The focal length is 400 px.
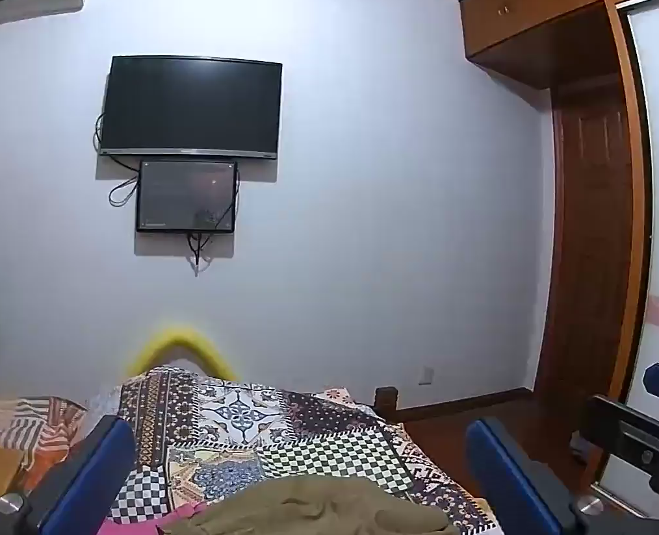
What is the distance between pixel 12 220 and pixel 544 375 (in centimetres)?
300.8

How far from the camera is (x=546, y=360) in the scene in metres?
2.221

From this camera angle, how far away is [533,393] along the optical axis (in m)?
2.293

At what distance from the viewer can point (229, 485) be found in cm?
56.6

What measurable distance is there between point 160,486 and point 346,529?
1.083ft

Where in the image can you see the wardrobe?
(558, 4)

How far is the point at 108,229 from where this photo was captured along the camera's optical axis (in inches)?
57.30

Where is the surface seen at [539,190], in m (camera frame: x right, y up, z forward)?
(1.355, 0.520, 2.294)

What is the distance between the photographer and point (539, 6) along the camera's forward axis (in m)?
1.408

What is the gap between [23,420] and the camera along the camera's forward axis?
0.785m

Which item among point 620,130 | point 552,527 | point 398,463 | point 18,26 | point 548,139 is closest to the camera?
point 552,527

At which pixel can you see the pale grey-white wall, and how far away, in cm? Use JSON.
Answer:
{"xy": [363, 213], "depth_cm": 185.4}

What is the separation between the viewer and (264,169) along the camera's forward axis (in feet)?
5.469

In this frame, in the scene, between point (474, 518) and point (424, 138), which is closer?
point (474, 518)

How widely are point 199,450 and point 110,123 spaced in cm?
131.8

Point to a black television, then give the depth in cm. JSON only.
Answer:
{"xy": [192, 105], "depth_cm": 146.8}

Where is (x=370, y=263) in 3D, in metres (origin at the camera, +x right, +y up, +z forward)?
(0.196, 0.018, 1.890)

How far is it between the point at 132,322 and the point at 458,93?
2017 millimetres

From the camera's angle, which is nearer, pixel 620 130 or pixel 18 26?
pixel 18 26

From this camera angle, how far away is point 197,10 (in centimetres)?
148.6
